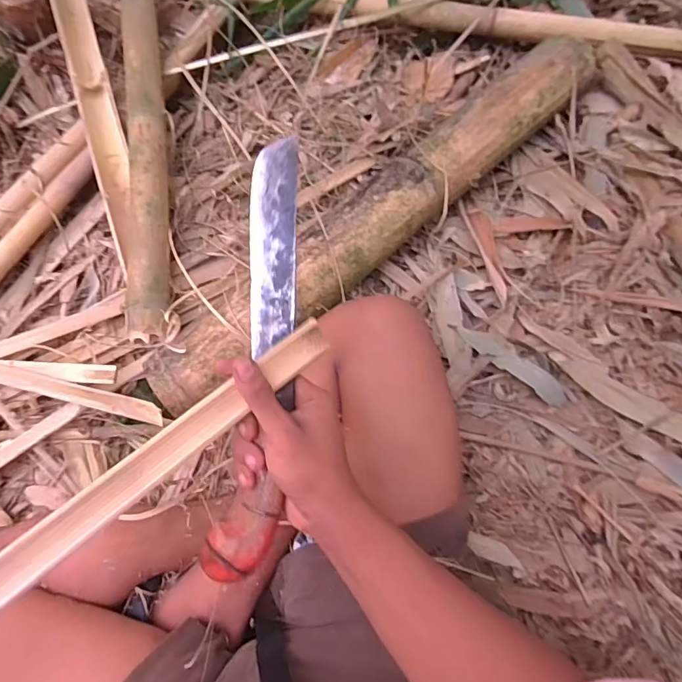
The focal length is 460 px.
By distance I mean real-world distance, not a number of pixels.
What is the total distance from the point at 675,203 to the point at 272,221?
0.635 m

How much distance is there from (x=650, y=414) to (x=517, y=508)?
195 mm

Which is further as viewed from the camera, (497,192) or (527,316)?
(497,192)

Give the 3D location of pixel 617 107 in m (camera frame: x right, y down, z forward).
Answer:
(0.441, -0.388, 0.778)

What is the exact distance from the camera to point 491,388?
68.0 centimetres

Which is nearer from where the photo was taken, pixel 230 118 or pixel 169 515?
pixel 169 515

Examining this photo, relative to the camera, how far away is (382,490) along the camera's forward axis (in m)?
0.480

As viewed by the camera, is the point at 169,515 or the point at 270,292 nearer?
the point at 270,292

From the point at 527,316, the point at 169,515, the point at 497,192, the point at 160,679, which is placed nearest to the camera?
the point at 160,679

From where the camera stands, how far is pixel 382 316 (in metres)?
0.512

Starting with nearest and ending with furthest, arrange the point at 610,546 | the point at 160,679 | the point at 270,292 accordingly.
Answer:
the point at 270,292 → the point at 160,679 → the point at 610,546

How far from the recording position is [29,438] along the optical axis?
0.634 meters

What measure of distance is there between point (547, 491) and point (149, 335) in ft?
1.820

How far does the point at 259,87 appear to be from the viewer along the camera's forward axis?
84.3cm

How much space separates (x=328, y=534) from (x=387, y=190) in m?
0.501

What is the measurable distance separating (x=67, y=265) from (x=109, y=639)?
0.566 meters

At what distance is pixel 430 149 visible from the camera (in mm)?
699

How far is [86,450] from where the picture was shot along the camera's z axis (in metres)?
0.655

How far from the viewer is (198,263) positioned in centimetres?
71.2

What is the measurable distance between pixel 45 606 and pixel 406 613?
361 mm

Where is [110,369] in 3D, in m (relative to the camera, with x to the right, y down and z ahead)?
(-0.320, 0.038, 0.593)

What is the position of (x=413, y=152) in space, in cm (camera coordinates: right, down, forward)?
(10.7, -29.4, 69.6)

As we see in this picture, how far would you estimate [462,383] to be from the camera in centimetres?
65.7
